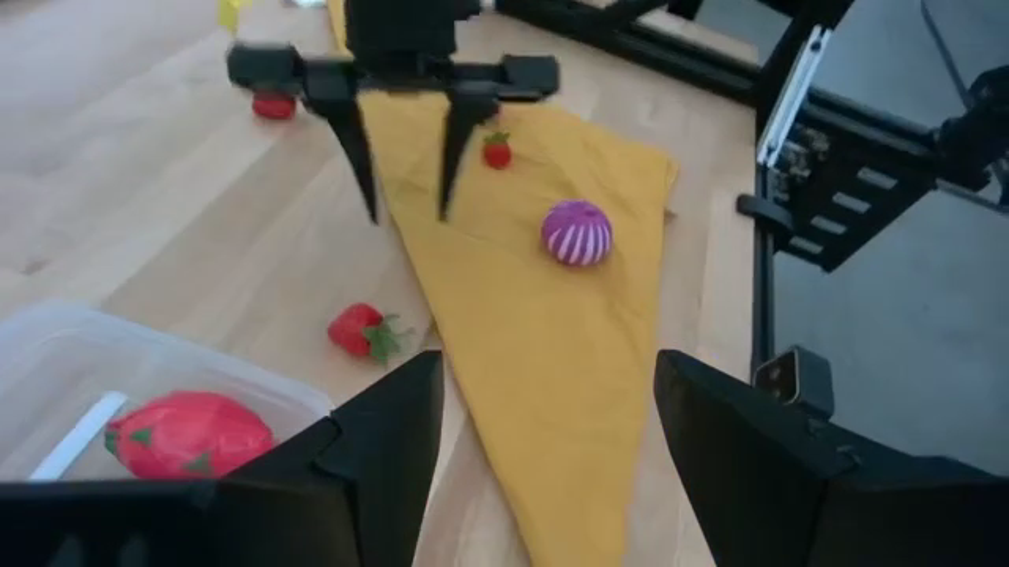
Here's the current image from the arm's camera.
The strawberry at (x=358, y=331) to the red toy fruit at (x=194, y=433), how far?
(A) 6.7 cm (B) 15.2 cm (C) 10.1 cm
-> (C)
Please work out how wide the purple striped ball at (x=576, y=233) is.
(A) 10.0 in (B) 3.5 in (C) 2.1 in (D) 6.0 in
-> (C)
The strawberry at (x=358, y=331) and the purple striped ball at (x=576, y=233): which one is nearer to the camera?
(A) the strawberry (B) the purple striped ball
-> (A)
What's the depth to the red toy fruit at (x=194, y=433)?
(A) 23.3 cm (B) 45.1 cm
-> (A)
